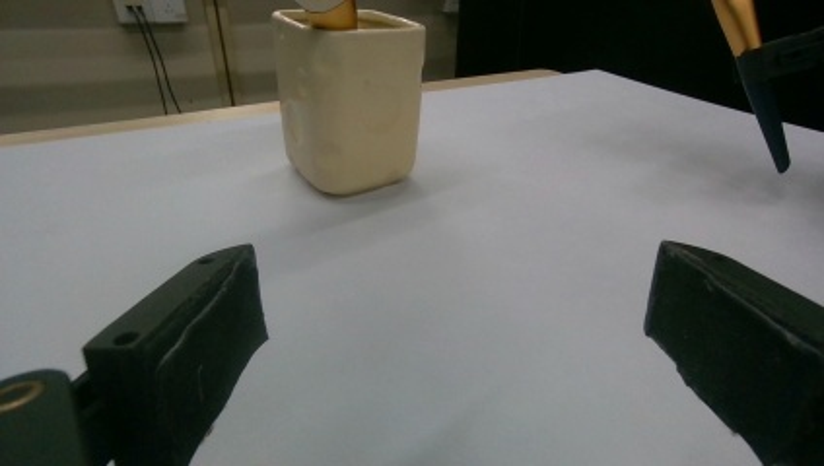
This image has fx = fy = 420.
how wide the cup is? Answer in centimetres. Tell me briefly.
That'd be about 9.5 cm.
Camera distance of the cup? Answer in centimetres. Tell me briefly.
Somewhere near 24.6 cm.
